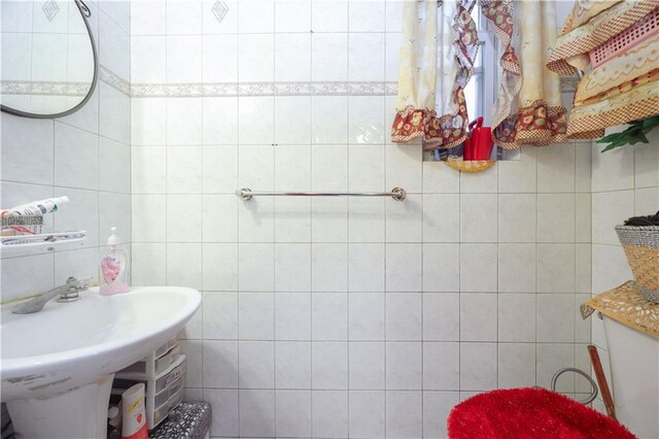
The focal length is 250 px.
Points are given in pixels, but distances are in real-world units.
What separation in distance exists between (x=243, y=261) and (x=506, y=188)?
1.21m

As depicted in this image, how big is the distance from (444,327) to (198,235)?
1.17 meters

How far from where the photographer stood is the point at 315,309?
3.71 ft

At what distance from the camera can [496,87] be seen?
1217mm

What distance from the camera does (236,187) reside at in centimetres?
114

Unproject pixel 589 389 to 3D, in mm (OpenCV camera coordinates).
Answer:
(1126, 734, 1102)

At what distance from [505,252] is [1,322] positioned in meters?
1.69

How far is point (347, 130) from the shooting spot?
113 cm

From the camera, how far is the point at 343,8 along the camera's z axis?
112cm

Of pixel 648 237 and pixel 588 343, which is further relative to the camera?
pixel 588 343

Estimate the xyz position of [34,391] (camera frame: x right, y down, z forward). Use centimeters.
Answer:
(-56, 33, 48)

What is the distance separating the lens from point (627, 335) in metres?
0.76

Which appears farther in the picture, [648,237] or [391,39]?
[391,39]

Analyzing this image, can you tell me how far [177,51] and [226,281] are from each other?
1057mm

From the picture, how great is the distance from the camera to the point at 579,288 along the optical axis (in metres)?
1.10

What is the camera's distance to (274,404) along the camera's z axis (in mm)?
1126

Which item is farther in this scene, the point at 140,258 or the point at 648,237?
the point at 140,258

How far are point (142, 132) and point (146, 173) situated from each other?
0.19m

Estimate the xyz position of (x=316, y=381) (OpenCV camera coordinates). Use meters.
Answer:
(-0.06, 0.72, 1.12)

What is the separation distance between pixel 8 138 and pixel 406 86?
1313 millimetres

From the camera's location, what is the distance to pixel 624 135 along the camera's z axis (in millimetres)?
851
